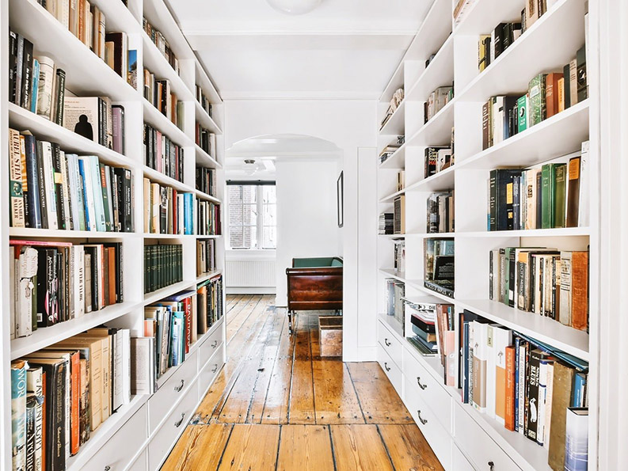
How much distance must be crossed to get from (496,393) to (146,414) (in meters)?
1.46

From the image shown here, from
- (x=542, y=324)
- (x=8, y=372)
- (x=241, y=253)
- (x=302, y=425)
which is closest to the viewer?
(x=8, y=372)

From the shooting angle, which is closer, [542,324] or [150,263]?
[542,324]

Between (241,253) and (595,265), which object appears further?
(241,253)

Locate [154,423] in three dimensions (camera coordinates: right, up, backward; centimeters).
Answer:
(-75, -88, -172)

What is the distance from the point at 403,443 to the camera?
2086mm

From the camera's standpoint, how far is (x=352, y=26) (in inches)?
93.3

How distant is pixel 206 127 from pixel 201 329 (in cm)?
168

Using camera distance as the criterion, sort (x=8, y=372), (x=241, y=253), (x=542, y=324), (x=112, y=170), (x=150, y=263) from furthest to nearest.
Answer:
(x=241, y=253) > (x=150, y=263) > (x=112, y=170) > (x=542, y=324) > (x=8, y=372)

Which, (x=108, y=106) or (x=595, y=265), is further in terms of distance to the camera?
(x=108, y=106)

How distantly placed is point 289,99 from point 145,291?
2.28m

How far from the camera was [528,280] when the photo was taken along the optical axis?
1431 millimetres

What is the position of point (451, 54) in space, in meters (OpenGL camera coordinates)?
(0.69, 0.91, -1.89)

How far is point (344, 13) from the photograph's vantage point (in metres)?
2.29

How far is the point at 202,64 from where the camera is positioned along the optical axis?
285cm

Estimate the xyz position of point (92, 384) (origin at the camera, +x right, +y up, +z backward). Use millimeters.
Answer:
(-766, -513, -1252)

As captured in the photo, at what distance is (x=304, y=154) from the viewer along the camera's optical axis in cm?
582

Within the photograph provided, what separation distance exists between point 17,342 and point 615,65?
5.28 feet

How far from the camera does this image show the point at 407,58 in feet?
8.57

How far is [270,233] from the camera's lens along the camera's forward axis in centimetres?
770

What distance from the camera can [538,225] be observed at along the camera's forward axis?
4.41 feet

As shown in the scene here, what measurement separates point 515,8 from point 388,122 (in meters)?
1.54

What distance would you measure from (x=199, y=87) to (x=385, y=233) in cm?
192
